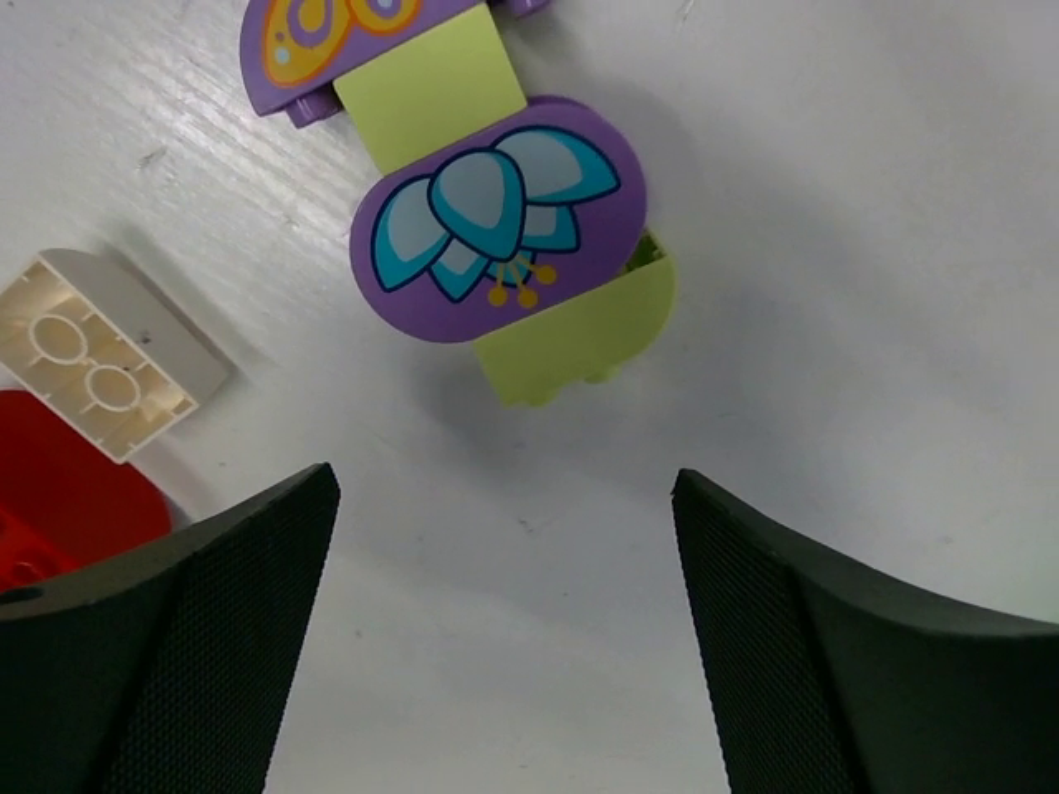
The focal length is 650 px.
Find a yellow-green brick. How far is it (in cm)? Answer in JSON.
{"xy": [571, 339], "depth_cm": 14.1}
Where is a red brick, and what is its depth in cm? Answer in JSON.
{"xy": [58, 497], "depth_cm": 16.7}
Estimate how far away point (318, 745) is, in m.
0.26
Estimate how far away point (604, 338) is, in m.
0.14
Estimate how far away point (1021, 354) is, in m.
0.18
